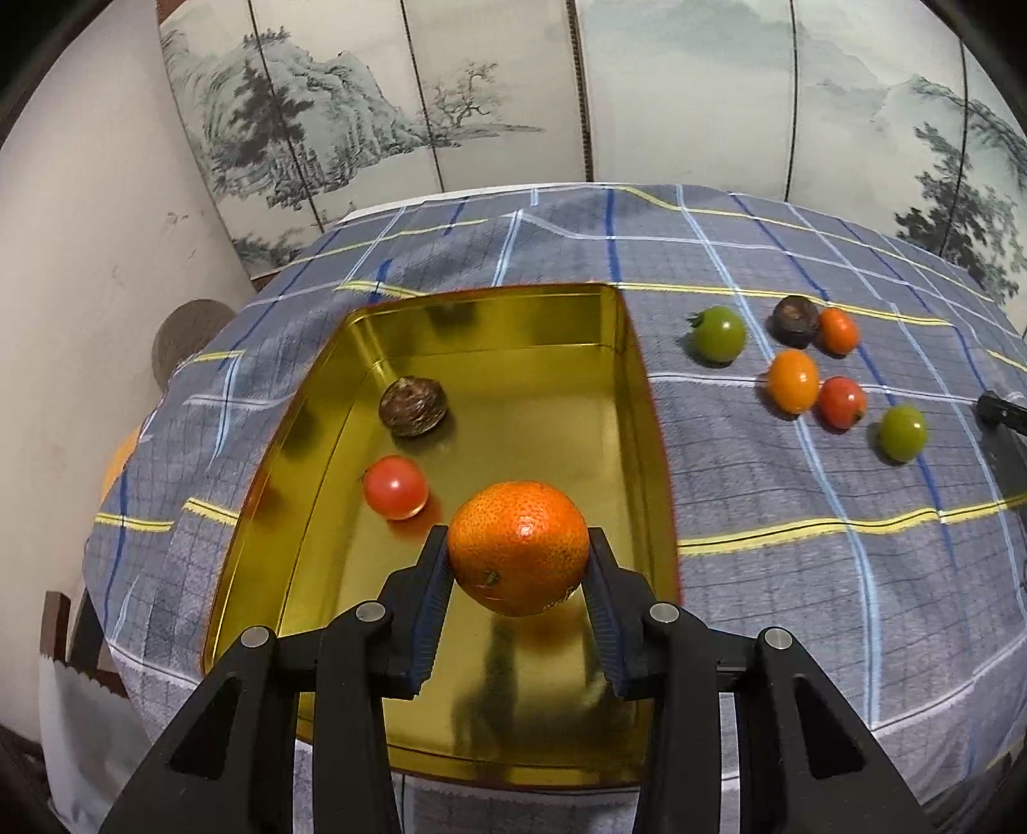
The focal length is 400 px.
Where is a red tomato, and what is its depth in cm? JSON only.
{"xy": [395, 485], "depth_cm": 17.4}
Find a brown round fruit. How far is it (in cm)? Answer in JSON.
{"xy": [410, 405], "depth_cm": 21.0}
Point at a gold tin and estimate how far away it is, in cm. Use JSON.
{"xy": [488, 327], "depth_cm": 24.8}
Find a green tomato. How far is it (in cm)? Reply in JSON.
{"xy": [719, 333], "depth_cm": 21.1}
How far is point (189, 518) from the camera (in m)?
0.18
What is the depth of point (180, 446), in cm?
23.4
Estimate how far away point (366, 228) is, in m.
0.50
